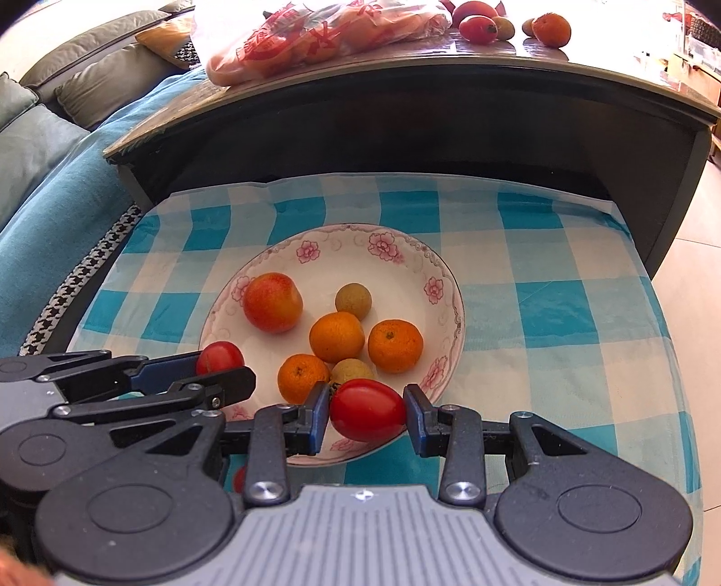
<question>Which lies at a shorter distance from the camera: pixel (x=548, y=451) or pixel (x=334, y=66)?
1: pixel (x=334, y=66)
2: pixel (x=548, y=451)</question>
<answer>2</answer>
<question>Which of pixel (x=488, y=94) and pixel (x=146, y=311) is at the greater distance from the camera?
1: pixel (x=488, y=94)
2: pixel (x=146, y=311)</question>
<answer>2</answer>
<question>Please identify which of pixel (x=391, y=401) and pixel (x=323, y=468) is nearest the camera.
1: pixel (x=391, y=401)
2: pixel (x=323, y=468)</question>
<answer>1</answer>
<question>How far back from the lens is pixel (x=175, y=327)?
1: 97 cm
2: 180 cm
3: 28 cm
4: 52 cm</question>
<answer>3</answer>
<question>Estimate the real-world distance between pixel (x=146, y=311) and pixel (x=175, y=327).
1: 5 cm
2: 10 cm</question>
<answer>1</answer>
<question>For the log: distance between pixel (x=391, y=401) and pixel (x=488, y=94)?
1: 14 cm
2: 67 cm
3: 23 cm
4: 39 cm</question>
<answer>3</answer>
